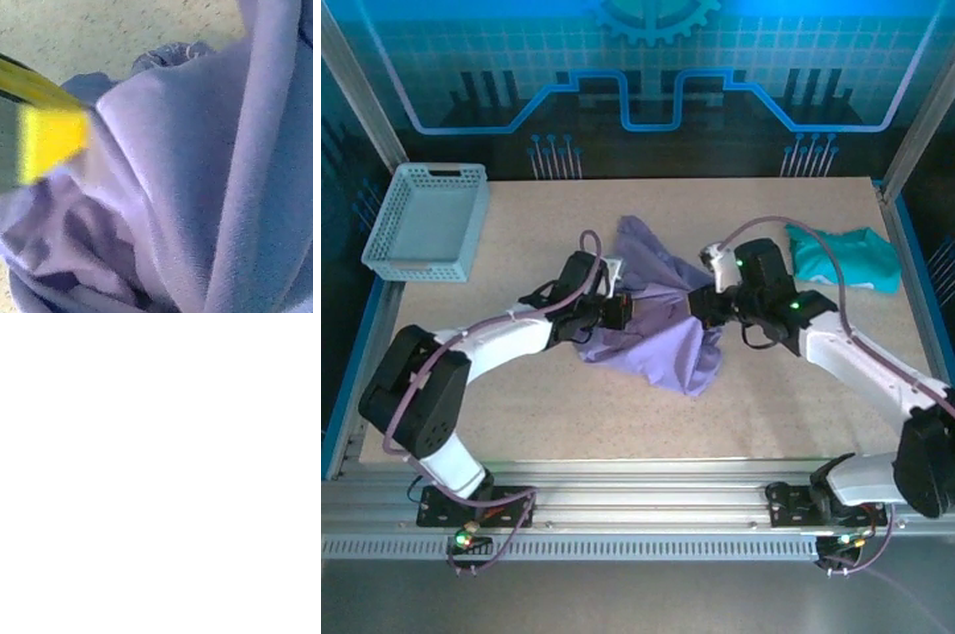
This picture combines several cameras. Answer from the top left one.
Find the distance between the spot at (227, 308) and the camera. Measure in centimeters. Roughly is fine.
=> 8 cm.
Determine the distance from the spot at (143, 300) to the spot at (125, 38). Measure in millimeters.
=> 235 mm.
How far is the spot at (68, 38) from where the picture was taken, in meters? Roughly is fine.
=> 0.43 m.
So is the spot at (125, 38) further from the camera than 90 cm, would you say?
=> Nope.
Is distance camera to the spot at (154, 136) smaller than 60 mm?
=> Nope.
